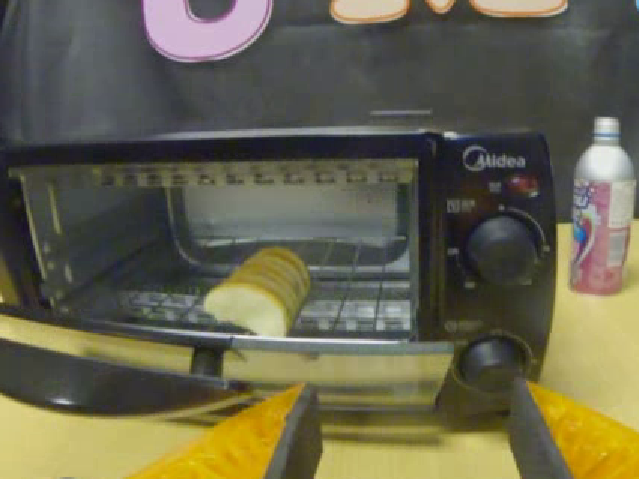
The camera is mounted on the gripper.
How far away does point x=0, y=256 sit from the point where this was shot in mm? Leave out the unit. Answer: 280
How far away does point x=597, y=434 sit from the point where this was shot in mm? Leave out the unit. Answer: 100
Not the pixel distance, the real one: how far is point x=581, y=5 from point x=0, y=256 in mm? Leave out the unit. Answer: 765
